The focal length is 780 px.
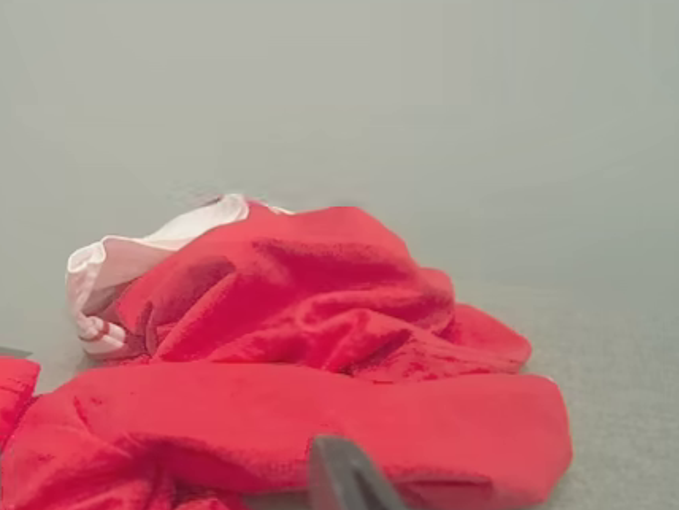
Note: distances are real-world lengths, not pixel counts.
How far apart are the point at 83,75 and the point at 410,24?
1.159ft

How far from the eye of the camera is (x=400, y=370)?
31.4 centimetres

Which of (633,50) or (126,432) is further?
(633,50)

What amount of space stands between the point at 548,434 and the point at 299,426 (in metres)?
0.096

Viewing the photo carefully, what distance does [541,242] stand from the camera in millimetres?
819

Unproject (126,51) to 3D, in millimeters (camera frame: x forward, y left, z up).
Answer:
(856, 228, 218)

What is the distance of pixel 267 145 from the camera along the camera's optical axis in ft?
2.801

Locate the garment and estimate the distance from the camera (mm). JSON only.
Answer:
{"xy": [232, 434], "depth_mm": 249}

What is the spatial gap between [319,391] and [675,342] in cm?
23.6

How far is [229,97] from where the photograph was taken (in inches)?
33.38

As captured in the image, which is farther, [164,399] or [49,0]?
[49,0]

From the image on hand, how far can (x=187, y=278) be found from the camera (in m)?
0.360

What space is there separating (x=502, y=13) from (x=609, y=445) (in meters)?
0.512

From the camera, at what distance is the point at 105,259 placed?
14.99 inches

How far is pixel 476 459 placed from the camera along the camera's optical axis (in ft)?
0.869

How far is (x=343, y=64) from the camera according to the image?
80.9 centimetres

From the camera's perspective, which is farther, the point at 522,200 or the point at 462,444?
the point at 522,200

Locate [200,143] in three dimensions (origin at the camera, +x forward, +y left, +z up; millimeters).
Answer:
(871, 151, 121)
